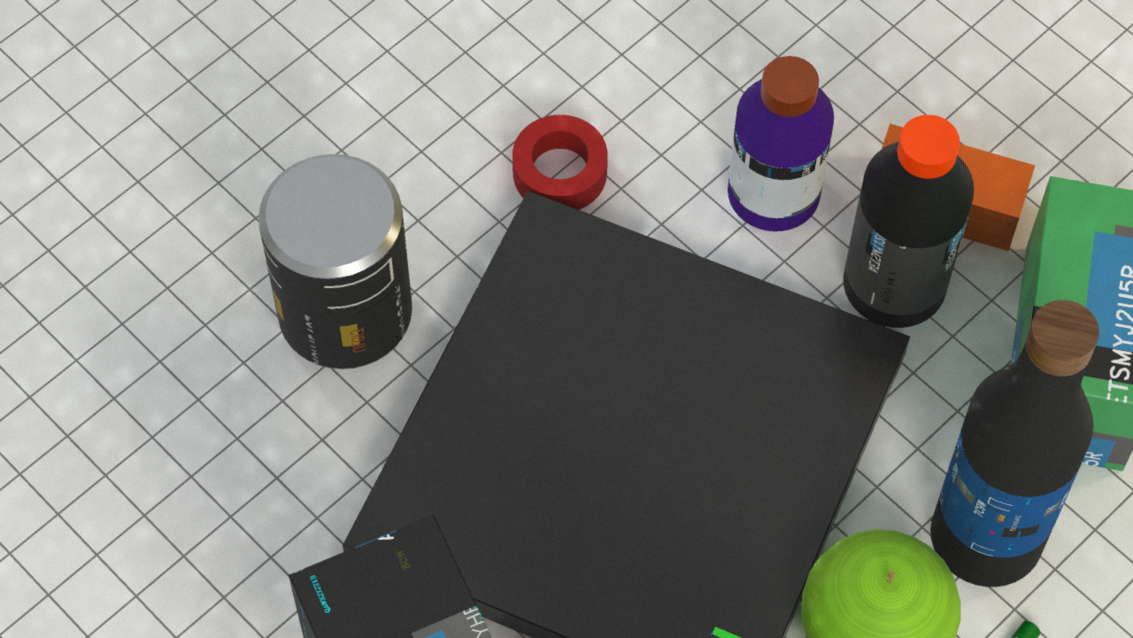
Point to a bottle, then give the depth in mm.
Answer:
[1018,453], 1187 mm

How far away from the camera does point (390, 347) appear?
54.03 inches

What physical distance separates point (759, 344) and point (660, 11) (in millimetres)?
238

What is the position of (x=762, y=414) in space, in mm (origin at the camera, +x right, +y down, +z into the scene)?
(104, 51, 1341)

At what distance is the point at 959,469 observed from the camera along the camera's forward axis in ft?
4.07

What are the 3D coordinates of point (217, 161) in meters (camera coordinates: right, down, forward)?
(-0.199, -0.090, 1.438)

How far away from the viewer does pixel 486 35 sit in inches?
58.24

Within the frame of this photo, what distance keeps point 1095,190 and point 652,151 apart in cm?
25.5

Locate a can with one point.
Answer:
[337, 260]

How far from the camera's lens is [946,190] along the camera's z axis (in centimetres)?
128.8

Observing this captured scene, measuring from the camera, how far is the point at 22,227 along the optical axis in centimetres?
141.7

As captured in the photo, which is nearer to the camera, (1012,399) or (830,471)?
(1012,399)

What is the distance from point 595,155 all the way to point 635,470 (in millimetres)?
196

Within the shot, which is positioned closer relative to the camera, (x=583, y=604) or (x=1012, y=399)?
(x=1012, y=399)

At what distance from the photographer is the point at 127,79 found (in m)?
1.46

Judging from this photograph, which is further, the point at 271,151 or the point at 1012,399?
the point at 271,151

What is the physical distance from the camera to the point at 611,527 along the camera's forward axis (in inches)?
51.55

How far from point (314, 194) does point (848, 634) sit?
0.35 m

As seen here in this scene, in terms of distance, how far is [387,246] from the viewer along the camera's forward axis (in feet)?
4.23
